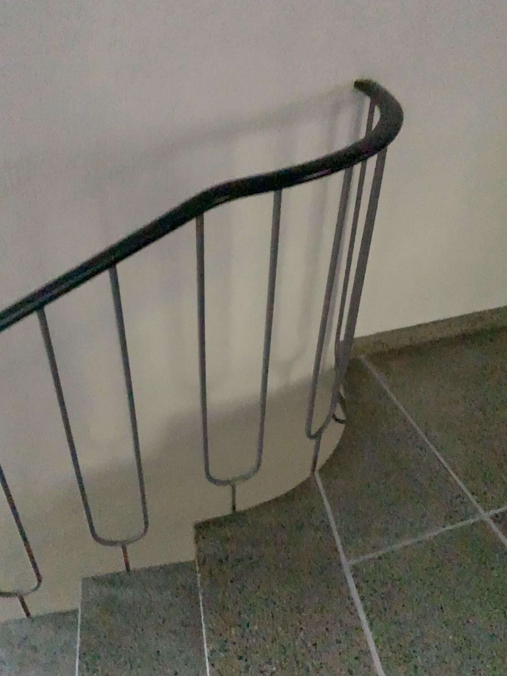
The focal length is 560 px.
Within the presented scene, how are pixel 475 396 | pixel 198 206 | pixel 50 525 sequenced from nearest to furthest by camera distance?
pixel 198 206, pixel 475 396, pixel 50 525

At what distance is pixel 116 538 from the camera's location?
6.63 feet

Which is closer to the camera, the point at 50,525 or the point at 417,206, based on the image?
the point at 417,206

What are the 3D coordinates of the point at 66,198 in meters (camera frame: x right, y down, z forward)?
(-0.44, -0.32, 1.34)

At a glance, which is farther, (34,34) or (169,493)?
(169,493)

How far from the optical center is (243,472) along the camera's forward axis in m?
2.09

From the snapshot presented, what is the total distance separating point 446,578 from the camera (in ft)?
4.46

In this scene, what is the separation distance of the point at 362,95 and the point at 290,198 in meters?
0.33

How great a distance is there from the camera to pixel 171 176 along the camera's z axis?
1.40 meters

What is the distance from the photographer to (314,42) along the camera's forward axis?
4.33 feet

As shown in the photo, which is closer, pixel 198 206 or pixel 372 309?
pixel 198 206

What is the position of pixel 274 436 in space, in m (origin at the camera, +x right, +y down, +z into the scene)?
(0.09, 0.40, 2.16)

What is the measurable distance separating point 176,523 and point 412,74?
178cm

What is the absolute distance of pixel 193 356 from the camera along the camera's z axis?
71.3 inches

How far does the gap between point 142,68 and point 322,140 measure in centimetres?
48

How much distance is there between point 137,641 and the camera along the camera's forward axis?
1389 mm

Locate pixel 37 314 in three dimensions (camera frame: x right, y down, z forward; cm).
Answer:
(-44, -3, 115)

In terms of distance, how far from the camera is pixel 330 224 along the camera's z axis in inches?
64.7

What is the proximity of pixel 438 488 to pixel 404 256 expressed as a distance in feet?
2.38

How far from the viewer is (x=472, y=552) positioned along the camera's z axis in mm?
1415

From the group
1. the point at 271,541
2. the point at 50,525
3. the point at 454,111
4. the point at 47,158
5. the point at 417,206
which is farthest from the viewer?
the point at 50,525

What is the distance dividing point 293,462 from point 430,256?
0.94 meters

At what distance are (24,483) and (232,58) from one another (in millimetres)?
1456
